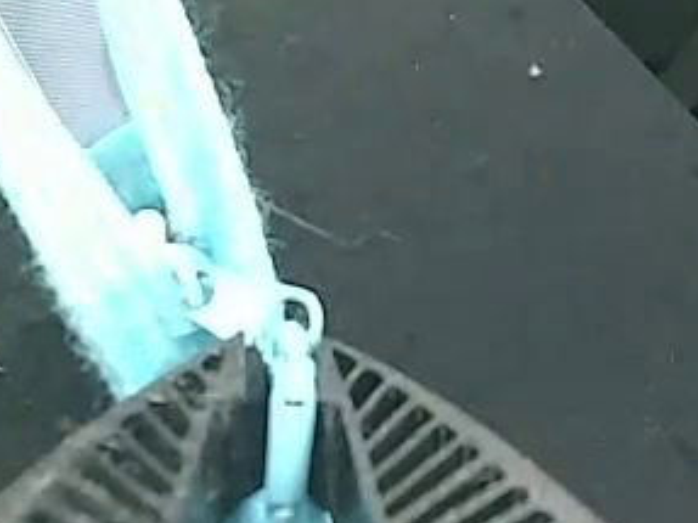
Give an estimate of the distance between the surface at column 203, row 193 and the surface at column 465, row 327. (in centimeters)
Answer:
25.0
Is it more than 20 centimeters from the camera to the surface at column 465, row 327?
Answer:
yes
Relative to the camera, is the surface at column 6, row 237 farther off than the surface at column 558, row 242?
Answer:
no
Is the surface at column 203, row 193 or the surface at column 458, row 178 the nearer one?
Answer:
surface at column 203, row 193
